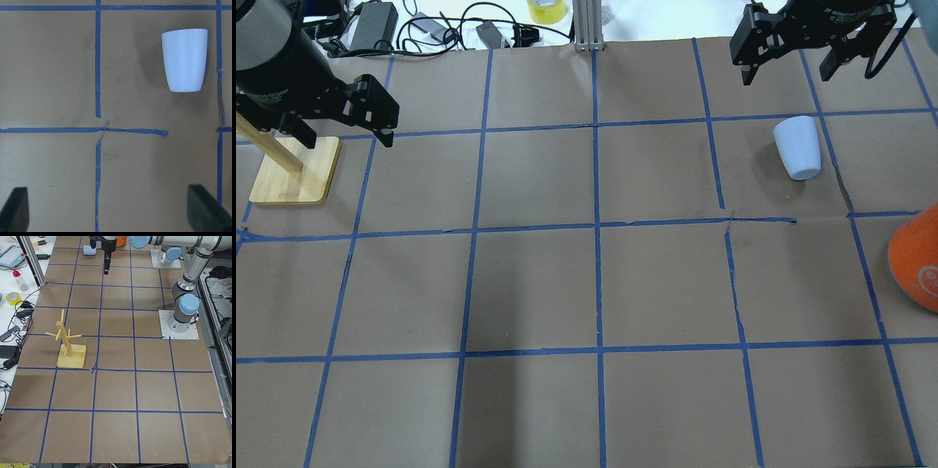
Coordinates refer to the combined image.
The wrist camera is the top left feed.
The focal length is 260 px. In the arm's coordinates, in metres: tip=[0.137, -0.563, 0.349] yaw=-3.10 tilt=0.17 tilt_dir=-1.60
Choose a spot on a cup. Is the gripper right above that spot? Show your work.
Cup: pixel (184, 59)
Where the gripper would land: (93, 138)
Error right in the picture: about 0.160 m
Error up in the picture: about 0.137 m
Picture right, in the arm's axes = (cos(yaw), sin(yaw)) = (cos(-3.10), sin(-3.10)) = (-0.999, -0.042)
Picture up, in the arm's axes = (-sin(yaw), cos(yaw)) = (0.042, -0.999)
Move = error right * picture right + error up * picture up = 0.160 * (-0.999, -0.042) + 0.137 * (0.042, -0.999) = (-0.154, -0.144) m
New position = tip + move = (0.137, -0.563) + (-0.154, -0.144) = (-0.017, -0.707) m
Distance to move = sqrt((-0.154)^2 + (-0.144)^2) = 0.211 m
Lined up (within 0.02 m)? 0.211 >= 0.02, so no
